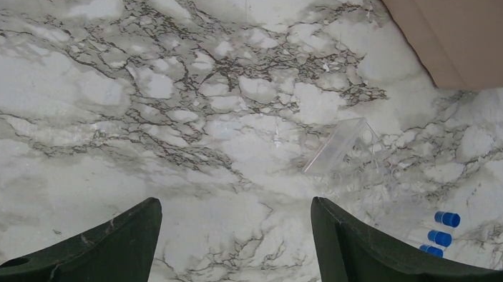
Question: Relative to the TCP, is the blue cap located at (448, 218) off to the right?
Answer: Yes

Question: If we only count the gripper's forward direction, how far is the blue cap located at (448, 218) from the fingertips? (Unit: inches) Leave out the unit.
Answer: 2.4

